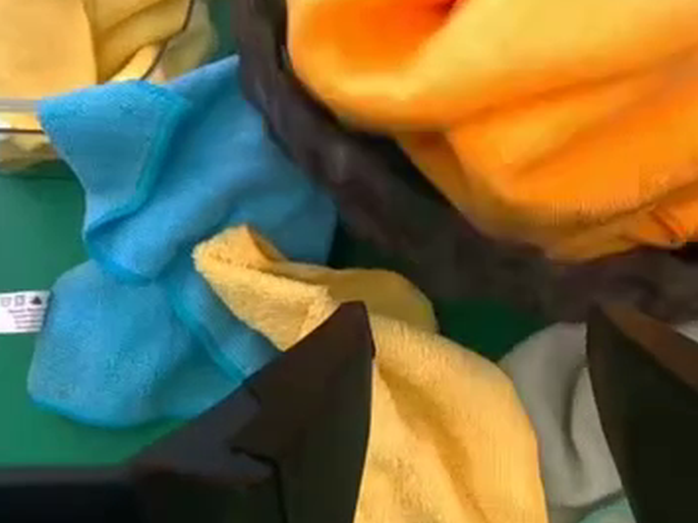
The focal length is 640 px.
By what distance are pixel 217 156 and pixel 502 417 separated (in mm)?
176

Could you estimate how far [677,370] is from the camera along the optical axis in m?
0.074

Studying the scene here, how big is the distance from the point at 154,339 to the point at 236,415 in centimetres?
26.5

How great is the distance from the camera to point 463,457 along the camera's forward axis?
28.7 cm

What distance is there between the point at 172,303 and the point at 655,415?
0.265 metres

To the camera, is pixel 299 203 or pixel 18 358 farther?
pixel 18 358

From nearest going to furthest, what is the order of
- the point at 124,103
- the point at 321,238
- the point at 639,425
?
1. the point at 639,425
2. the point at 124,103
3. the point at 321,238

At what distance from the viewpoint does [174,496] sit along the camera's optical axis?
0.135 feet

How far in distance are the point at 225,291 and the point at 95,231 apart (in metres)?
0.062

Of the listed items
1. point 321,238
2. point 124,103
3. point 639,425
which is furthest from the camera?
point 321,238

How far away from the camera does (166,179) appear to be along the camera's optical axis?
295mm

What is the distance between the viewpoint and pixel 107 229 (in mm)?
293

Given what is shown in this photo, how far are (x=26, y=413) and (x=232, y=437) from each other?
1.107ft

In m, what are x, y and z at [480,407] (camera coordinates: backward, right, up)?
(-0.284, 0.060, -0.065)

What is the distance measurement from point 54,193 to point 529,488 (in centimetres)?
31.4

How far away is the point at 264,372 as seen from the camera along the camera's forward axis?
0.081 meters

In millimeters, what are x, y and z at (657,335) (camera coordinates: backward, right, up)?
(-85, 43, -10)

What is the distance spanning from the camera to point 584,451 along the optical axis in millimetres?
294

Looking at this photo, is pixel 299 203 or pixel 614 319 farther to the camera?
pixel 299 203

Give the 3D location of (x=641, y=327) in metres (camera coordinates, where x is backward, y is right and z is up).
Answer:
(-0.088, 0.042, -0.010)

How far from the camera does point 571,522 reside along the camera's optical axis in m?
0.299

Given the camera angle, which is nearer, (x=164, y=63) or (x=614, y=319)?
(x=614, y=319)

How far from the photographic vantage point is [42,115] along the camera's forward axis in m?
0.268
